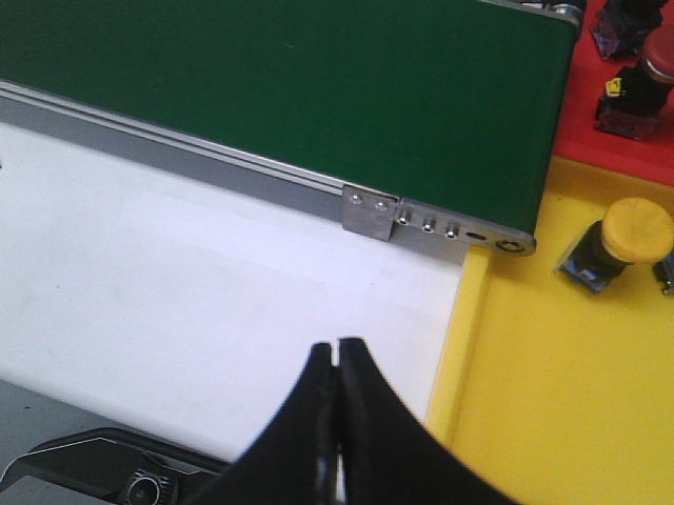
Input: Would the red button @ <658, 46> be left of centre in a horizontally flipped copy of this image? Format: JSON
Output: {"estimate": "yes"}
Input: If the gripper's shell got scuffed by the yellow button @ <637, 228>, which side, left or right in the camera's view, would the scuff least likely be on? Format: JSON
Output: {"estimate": "left"}
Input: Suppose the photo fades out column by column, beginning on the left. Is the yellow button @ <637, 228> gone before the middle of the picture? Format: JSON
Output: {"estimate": "no"}
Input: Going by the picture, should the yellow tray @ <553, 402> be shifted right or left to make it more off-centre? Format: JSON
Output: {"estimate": "right"}
